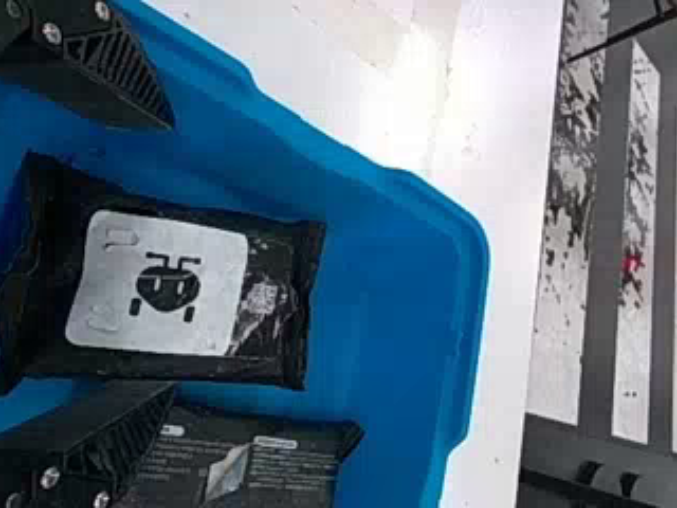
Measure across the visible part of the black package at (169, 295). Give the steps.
Actual size ≈ 12.7 cm
Opposite edges: (6, 273), (308, 315)
Apparent size = sqrt((308 - 6)^2 + (315 - 273)^2) = 305 px
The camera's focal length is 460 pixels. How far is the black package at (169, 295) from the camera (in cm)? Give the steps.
Depth = focal length * actual size / apparent size = 460 * 12.7 / 305 = 19.2 cm
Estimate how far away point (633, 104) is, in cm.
263.4
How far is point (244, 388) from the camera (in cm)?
23.9
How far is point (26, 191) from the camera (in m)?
0.172
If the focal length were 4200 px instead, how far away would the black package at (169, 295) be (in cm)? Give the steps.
Depth = focal length * actual size / apparent size = 4200 * 12.7 / 305 = 174.9 cm
